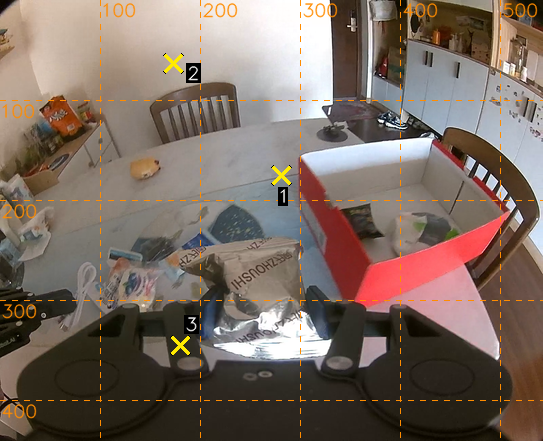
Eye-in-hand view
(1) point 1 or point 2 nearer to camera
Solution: Point 1 is in front.
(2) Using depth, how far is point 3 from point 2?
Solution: It comes to 1.315 m.
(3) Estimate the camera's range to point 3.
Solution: About 0.063 m from the camera.
